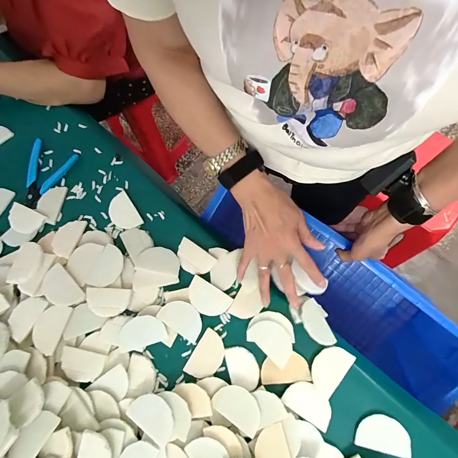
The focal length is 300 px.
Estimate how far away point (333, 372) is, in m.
0.418
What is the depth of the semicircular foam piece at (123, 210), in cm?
50.2
